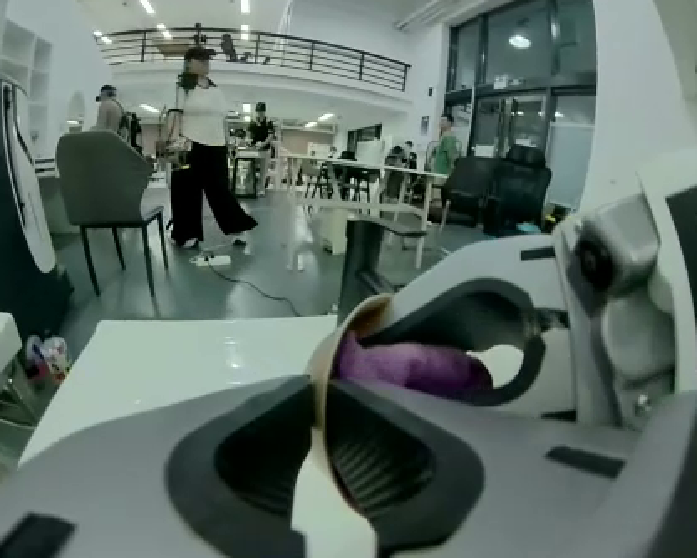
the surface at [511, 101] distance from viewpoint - 318 centimeters
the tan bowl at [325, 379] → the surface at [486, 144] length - 506 centimeters
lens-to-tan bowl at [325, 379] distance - 11 centimeters
